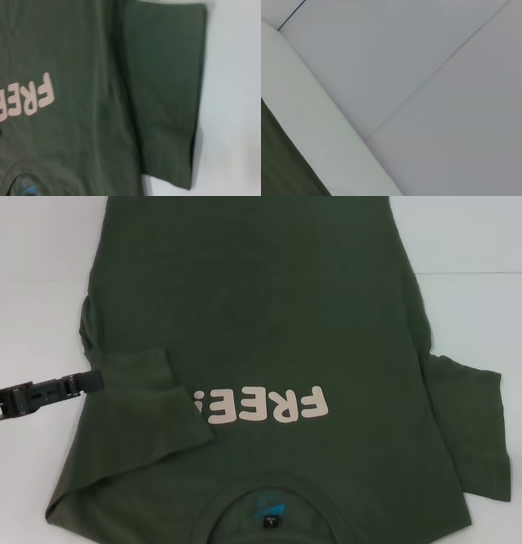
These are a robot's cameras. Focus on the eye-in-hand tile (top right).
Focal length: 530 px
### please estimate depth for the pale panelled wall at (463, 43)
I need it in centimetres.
I'd estimate 108.5 cm.

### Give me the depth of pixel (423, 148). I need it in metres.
Maybe 1.059 m.

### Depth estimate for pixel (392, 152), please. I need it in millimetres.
Roughly 1087 mm from the viewpoint.

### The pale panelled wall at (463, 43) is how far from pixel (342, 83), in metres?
Somewhere around 0.282 m.

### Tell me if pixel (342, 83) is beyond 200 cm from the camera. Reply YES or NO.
NO

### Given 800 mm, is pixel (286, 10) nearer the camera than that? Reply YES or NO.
NO

